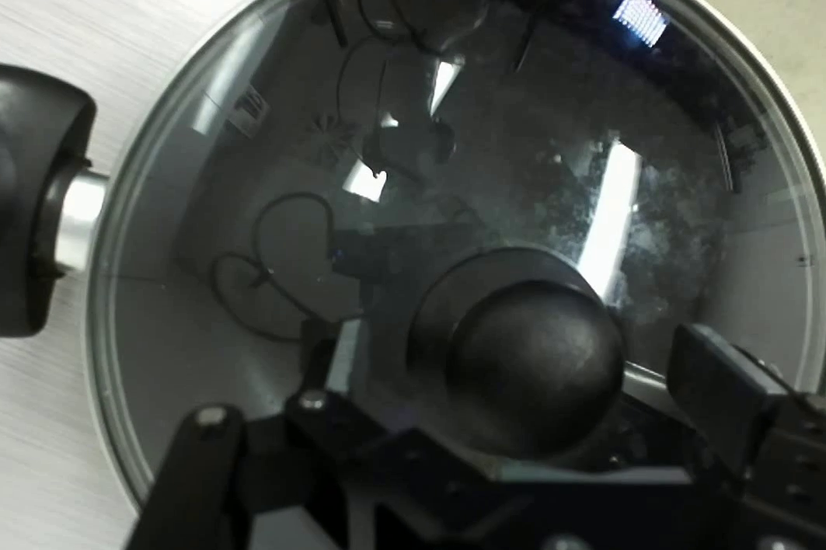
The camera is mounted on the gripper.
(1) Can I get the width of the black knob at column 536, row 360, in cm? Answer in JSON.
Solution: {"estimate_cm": 4.5}
